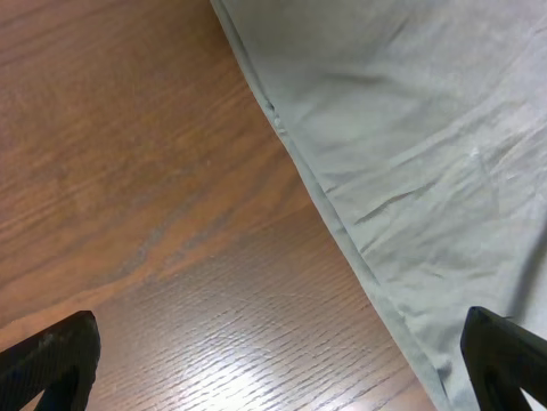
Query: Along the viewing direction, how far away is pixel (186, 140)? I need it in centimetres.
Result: 27.1 cm.
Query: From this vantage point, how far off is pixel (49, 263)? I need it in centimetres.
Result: 27.2 cm.
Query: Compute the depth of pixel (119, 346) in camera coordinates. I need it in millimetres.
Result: 273 mm.
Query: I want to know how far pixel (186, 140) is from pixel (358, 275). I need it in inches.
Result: 6.3 in.
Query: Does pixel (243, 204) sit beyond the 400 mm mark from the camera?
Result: No.
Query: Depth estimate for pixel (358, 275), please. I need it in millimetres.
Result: 273 mm.
